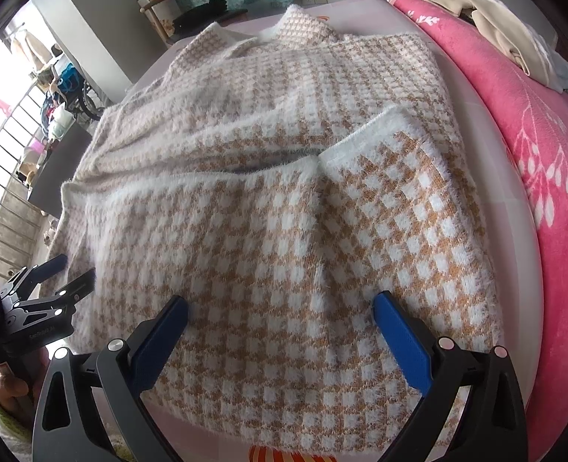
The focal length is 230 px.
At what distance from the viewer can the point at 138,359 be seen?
0.196ft

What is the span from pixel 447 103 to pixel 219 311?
0.217 metres

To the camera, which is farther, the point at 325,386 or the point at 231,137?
the point at 231,137

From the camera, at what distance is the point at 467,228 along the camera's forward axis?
0.276ft

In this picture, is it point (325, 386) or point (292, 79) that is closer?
point (325, 386)

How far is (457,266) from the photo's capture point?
0.276 feet

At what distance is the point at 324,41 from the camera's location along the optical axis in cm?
20.9

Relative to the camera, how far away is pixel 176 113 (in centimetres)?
17.5

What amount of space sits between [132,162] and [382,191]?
197 millimetres

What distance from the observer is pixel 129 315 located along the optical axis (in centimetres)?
11.5

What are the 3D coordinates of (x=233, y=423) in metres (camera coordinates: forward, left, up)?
(0.094, 0.028, -0.108)

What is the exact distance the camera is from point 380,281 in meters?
0.111

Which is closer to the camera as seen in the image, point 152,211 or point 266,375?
point 266,375

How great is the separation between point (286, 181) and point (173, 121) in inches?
5.17

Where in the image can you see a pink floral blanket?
[535, 144]

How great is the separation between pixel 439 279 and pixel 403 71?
17.6 cm

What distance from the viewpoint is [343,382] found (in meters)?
0.097

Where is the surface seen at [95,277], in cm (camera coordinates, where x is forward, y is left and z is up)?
(13.8, 15.3, -3.8)
